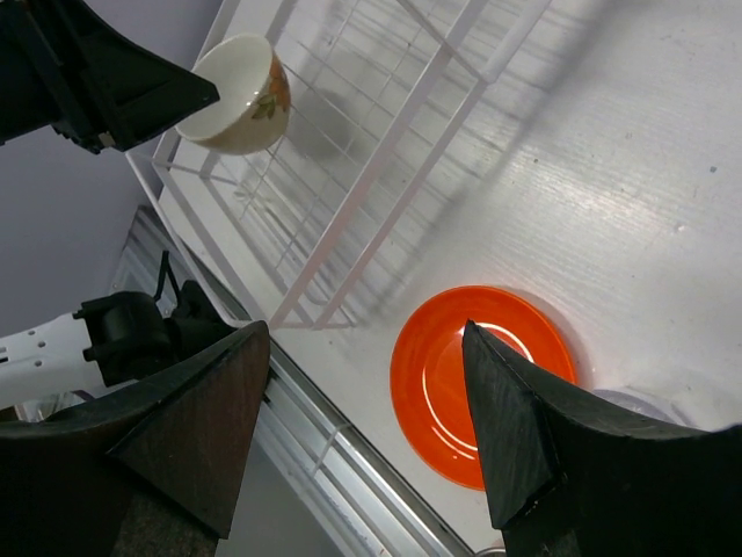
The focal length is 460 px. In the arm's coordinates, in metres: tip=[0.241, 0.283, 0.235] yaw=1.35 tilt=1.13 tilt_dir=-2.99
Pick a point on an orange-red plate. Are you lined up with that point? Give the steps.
Orange-red plate: pixel (429, 391)
Going straight down, the gripper lands at: (557, 334)
Offset right in the image ≈ -0.106 m
Offset up in the image ≈ -0.047 m
Image right, in the arm's axes = (cos(yaw), sin(yaw)) = (cos(1.35), sin(1.35)) = (0.219, 0.976)
Image up, in the arm's axes = (-sin(yaw), cos(yaw)) = (-0.976, 0.219)
Move = offset right × image right + offset up × image up = -0.106 × (0.219, 0.976) + (-0.047) × (-0.976, 0.219) = (0.023, -0.114) m
Target = tip + move = (0.241, 0.283) + (0.023, -0.114) = (0.264, 0.169) m
Length of the move = √(0.023² + (-0.114)²) = 0.116 m
Lined up (within 0.02 m)? 0.116 ≥ 0.02, so no
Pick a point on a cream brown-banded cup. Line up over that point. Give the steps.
Cream brown-banded cup: pixel (248, 118)
Going straight down, the gripper lands at: (557, 334)
Offset right in the image ≈ -0.211 m
Offset up in the image ≈ 0.176 m
Image right, in the arm's axes = (cos(yaw), sin(yaw)) = (cos(1.35), sin(1.35)) = (0.219, 0.976)
Image up, in the arm's axes = (-sin(yaw), cos(yaw)) = (-0.976, 0.219)
Move = offset right × image right + offset up × image up = -0.211 × (0.219, 0.976) + 0.176 × (-0.976, 0.219) = (-0.218, -0.167) m
Target = tip + move = (0.241, 0.283) + (-0.218, -0.167) = (0.023, 0.116) m
Length of the move = √((-0.218)² + (-0.167)²) = 0.275 m
Lined up before moving (within 0.02 m)? 0.275 ≥ 0.02, so no
